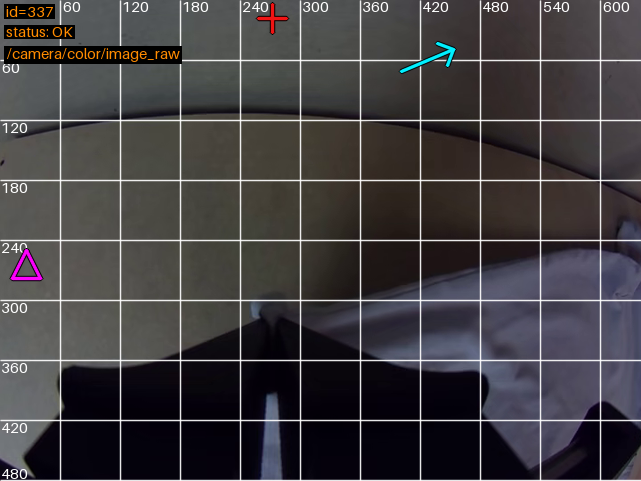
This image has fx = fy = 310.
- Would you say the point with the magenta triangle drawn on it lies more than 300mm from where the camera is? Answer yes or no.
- No
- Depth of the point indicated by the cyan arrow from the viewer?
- 171mm
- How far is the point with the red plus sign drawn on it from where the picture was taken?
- 153mm
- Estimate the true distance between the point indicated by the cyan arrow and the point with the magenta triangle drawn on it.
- 365mm
